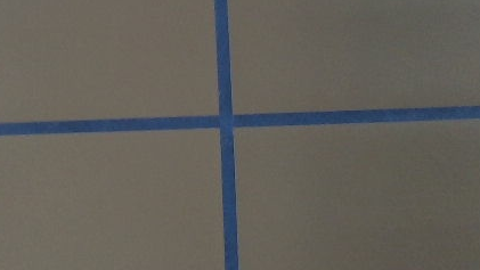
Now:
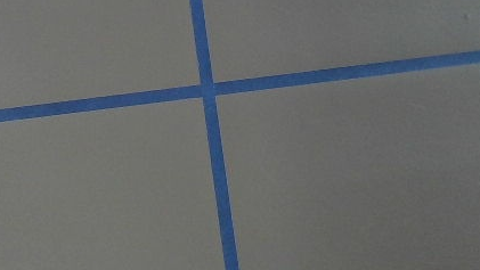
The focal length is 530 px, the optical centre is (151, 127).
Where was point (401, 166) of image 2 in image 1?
[417, 217]
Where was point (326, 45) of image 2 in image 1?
[352, 85]
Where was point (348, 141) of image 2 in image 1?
[364, 187]
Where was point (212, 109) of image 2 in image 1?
[229, 141]
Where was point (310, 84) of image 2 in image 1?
[332, 125]
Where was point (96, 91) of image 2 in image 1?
[112, 113]
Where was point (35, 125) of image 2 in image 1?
[48, 143]
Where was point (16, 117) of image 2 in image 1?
[29, 133]
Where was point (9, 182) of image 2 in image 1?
[18, 198]
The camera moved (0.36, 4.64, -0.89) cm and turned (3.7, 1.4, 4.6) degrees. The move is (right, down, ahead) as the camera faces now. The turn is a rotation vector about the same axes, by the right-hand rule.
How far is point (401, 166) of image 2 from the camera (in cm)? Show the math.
Match in image 1: (417, 217)
Lens distortion: small
With the camera's turn undone = (417, 217) rotated by (-3.7, -1.4, -4.6) degrees = (412, 230)
Shift in y = 230 − 166 = 64 px
Pixels from centre = 230 − 127 = 103 px
Depth = (focal length × move down − pixels from centre × move ahead) ÷ shift = (530 × 4.64 − 103 × (-0.89)) ÷ 64 = (2459.2 − (-91.67)) ÷ 64 = 2550.87 ÷ 64 = 39.9 cm
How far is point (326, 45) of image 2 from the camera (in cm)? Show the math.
Match in image 1: (352, 85)
Lens distortion: small
With the camera's turn undone = (352, 85) rotated by (-3.7, -1.4, -4.6) degrees = (334, 104)
Shift in y = 104 − 45 = 59 px
Pixels from centre = 104 − 127 = -23 px
Depth = (focal length × move down − pixels from centre × move ahead) ÷ shift = (530 × 4.64 − (-23) × (-0.89)) ÷ 59 = (2459.2 − 20.47) ÷ 59 = 2438.73 ÷ 59 = 41.3 cm
